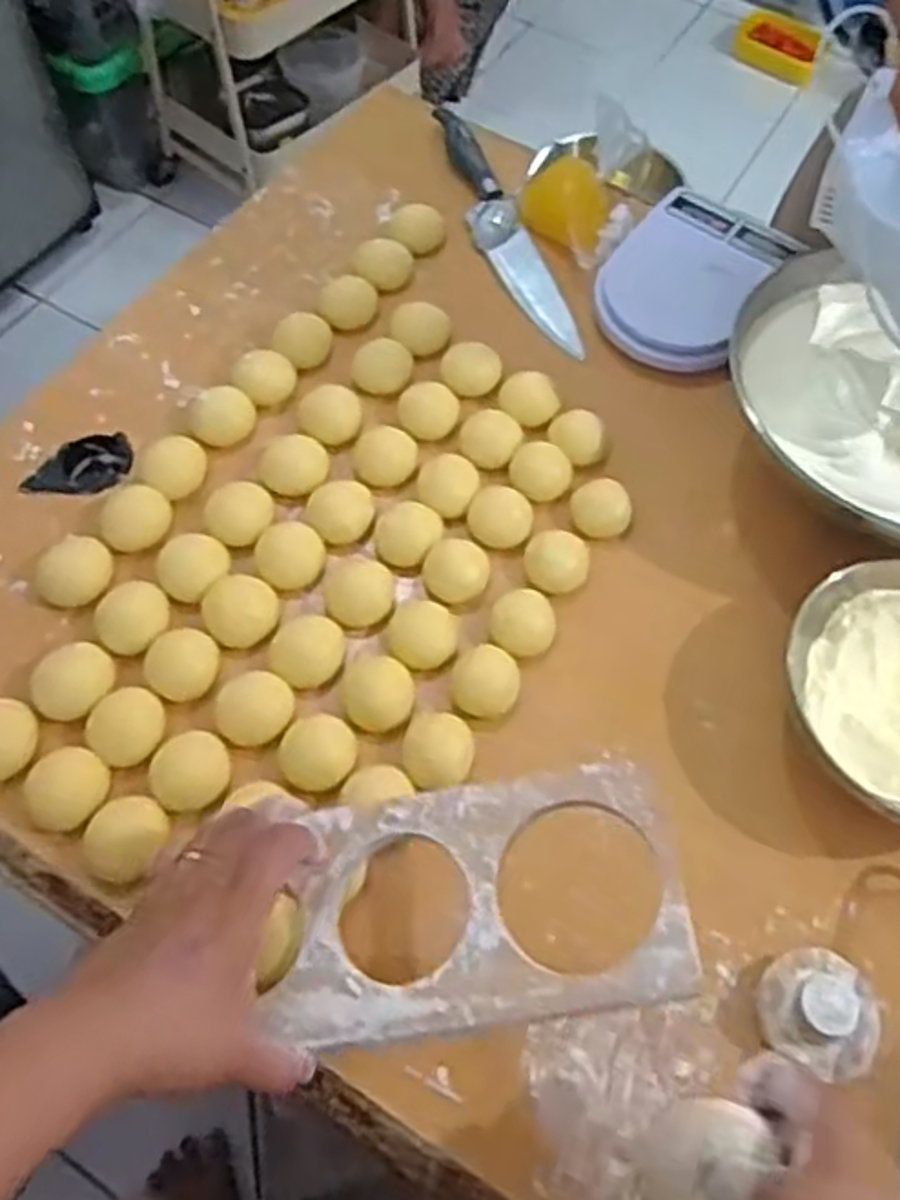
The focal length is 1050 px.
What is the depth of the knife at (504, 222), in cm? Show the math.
Edges: (440, 104), (574, 359)
Physical size parallel to the image plane ≈ 25.3 cm
Apparent size = √((574 − 440)² + (359 − 104)²) = 288 px
Distance from the camera = focal length × physical size / apparent size = 1050 × 25.3 / 288 = 92.2 cm
